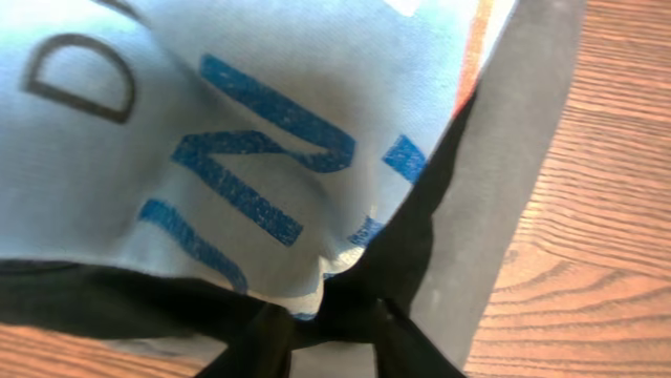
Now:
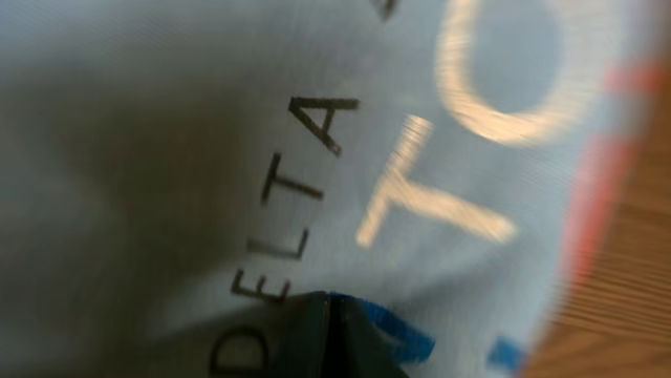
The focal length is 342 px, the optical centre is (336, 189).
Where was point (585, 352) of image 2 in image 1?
[644, 299]
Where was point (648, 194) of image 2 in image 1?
out of view
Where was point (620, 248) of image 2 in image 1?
out of view
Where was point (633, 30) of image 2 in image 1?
out of view
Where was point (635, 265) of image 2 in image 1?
out of view
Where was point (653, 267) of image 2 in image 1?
out of view
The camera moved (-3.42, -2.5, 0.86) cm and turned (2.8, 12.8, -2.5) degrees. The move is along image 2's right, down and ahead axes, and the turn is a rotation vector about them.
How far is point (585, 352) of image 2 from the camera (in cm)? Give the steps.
Same point in image 1: (644, 299)
Lens distortion: small
Without the rotation = (644, 299) rotated by (-2.8, -12.8, 2.5) degrees = (526, 310)
Parallax in x = 526 - 585 = -59 px
Pixels from centre = 526 - 336 = 190 px
Depth = (focal length · move right - pixels from centre · move ahead) / parallax = (342 · (-3.42) - 190 · 0.86) / (-59) = (-1169.64 - 163.4) / (-59) = -1333.04 / (-59) = 22.6 cm
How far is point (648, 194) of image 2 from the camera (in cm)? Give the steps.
Same point in image 1: out of view, so can't triangulate
Depth by eye ≈ 23.1 cm
